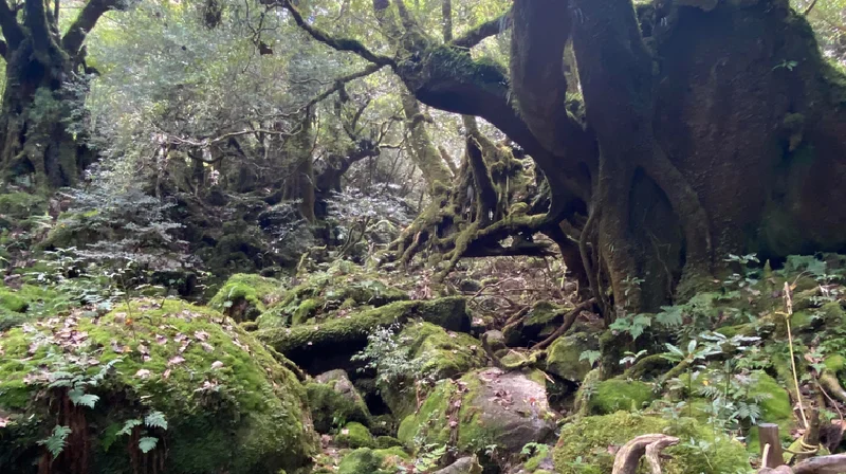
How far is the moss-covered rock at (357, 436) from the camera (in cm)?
486.5
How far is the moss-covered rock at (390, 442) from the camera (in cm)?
492.2
